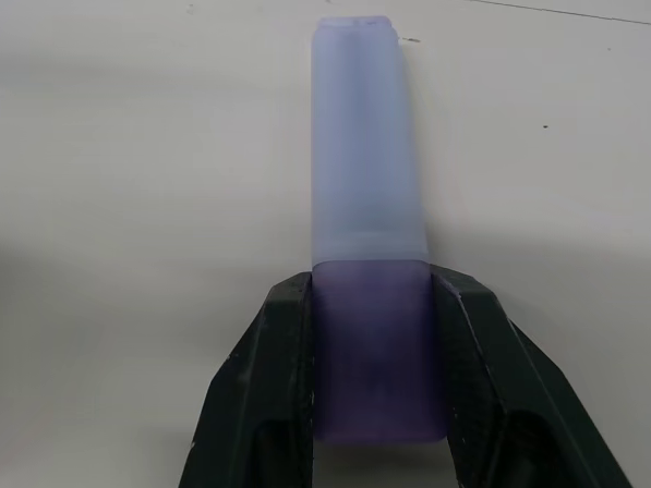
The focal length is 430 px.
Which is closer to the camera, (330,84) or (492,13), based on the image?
(330,84)

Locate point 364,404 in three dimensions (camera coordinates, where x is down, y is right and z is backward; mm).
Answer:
(30, 7, -80)

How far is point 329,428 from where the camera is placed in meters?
0.079

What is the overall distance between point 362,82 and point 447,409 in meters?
0.078

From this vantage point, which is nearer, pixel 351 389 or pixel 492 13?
pixel 351 389

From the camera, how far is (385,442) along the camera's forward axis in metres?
0.079

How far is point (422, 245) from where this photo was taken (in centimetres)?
9.1

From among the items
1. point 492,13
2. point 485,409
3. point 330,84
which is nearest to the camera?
point 485,409

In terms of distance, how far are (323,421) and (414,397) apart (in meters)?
0.018

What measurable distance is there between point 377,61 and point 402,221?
0.153 ft

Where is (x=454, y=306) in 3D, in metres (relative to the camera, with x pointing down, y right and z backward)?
(0.011, 0.022, -0.074)

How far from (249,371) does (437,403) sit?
0.037 metres

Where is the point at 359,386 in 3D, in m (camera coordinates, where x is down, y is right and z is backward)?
(0.027, 0.006, -0.080)

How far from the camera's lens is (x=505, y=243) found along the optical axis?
0.116 metres

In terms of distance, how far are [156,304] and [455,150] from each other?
0.096 meters

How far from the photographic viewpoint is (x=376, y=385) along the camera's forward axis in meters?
0.080

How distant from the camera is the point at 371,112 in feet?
0.342

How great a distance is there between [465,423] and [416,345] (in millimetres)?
17

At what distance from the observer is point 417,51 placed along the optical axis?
0.152 m

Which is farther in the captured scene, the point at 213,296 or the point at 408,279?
the point at 213,296

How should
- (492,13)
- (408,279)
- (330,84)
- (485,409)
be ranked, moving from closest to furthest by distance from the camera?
(485,409)
(408,279)
(330,84)
(492,13)

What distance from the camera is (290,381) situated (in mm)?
62

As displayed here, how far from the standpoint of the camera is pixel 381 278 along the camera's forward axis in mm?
86
